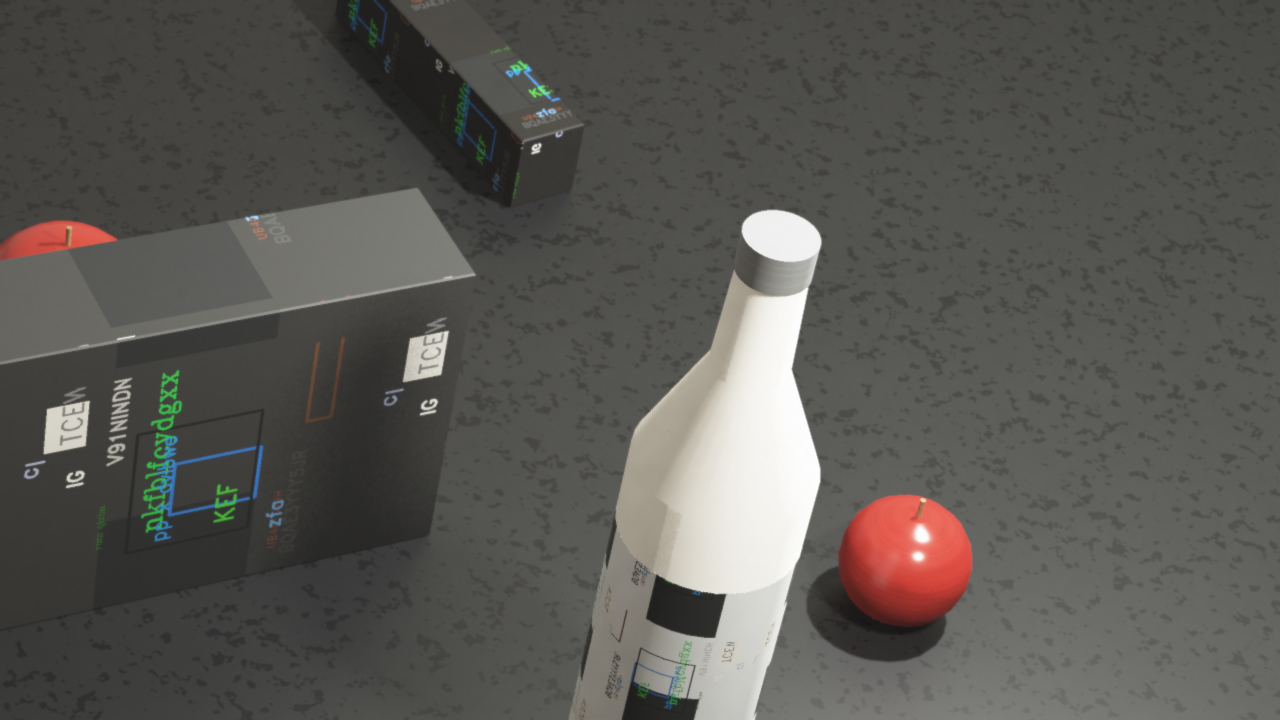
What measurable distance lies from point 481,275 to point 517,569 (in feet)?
0.677

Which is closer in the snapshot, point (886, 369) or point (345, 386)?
point (345, 386)

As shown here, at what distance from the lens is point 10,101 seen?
5.886ft

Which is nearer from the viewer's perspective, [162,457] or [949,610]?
[162,457]

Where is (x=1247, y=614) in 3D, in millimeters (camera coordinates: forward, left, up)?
(1659, -285, -119)

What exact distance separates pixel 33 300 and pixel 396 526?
224 mm

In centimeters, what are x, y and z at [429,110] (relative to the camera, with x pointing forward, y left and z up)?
(183.9, 10.9, 13.0)

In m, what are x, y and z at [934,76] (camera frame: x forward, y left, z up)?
(1.948, -0.162, 0.156)

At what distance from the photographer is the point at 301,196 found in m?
1.776

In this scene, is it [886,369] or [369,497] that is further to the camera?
[886,369]

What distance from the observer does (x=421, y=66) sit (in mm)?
1833

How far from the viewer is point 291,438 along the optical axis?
1.522 meters

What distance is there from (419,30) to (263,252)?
0.358 m

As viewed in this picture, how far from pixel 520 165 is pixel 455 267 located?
0.916 feet

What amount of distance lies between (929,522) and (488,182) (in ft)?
1.131

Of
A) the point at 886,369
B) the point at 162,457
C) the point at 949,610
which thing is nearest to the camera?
the point at 162,457

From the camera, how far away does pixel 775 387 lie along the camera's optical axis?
135.5 cm

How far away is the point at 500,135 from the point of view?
178.6 cm

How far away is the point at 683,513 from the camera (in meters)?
1.369

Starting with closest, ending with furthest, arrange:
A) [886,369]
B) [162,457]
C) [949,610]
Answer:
[162,457] → [949,610] → [886,369]

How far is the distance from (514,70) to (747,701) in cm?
47.6

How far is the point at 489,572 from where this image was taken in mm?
1595

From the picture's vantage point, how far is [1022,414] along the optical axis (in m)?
1.742
